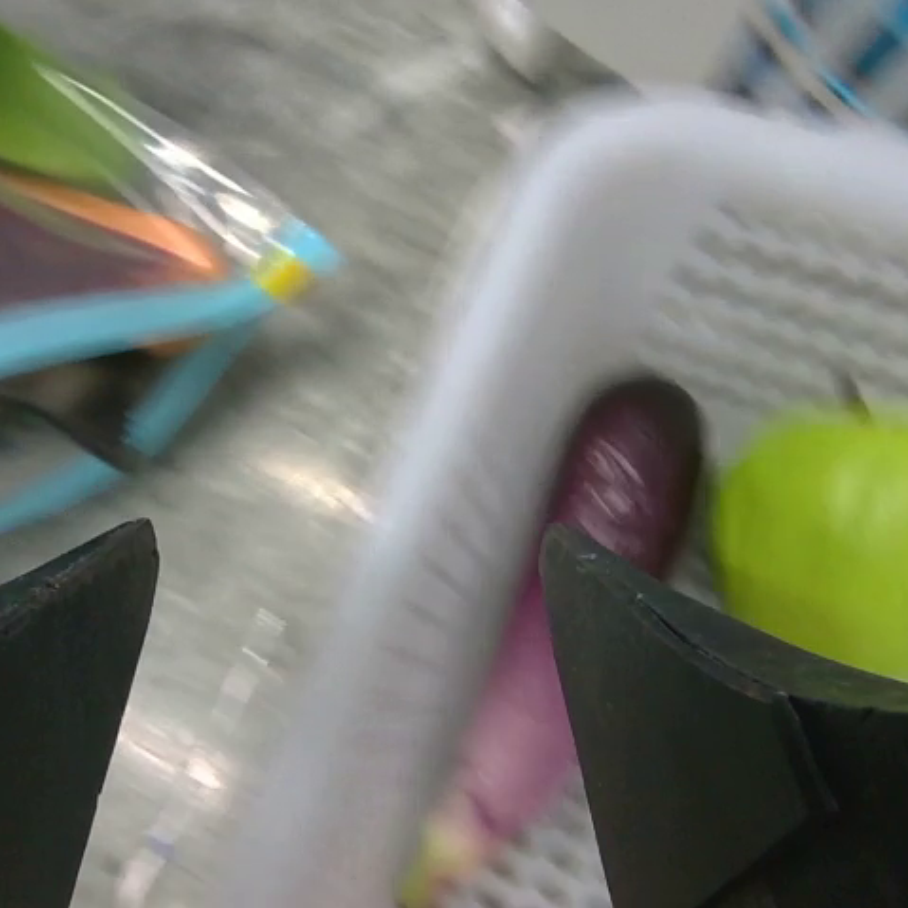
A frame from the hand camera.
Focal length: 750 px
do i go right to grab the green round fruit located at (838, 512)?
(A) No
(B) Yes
(B) Yes
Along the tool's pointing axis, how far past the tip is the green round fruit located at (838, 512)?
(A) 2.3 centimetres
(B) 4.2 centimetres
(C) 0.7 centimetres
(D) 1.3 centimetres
(A) 2.3 centimetres
